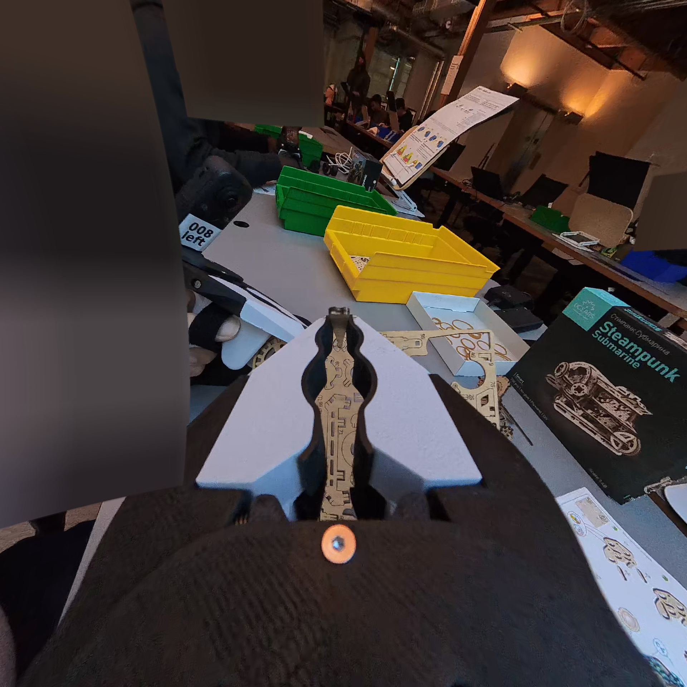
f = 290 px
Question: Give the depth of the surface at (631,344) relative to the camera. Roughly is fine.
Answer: The surface at (631,344) sits about 32 cm away.

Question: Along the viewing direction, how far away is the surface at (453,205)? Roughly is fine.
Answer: Its depth is about 301 cm.

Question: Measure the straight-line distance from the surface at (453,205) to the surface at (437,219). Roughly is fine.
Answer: Around 144 cm, point to point.

